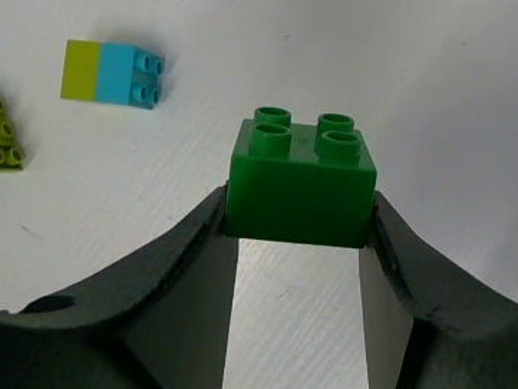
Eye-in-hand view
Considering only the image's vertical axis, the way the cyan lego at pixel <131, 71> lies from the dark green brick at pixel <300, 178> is up.
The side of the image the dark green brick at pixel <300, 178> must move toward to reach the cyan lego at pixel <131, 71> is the left.
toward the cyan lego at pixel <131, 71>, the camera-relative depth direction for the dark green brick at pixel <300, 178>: farther
